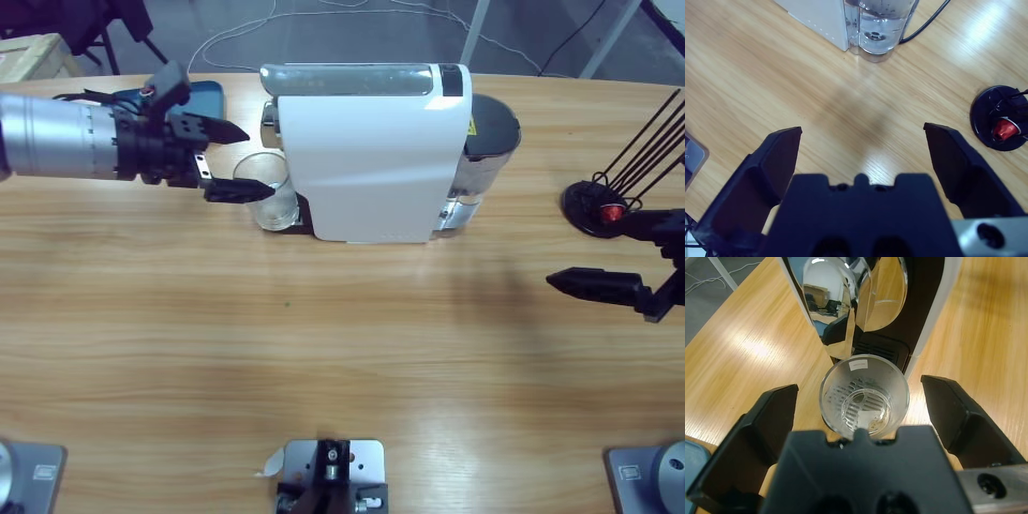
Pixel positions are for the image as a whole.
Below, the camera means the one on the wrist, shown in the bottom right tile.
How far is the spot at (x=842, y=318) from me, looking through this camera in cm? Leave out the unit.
8.2
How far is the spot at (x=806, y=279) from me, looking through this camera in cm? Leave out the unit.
7.3
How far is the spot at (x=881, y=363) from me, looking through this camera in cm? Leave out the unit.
13.5
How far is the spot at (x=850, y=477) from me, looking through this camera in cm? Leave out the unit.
4.4
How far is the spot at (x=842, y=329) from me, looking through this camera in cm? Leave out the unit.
8.6
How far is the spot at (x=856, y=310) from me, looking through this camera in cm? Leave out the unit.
8.0
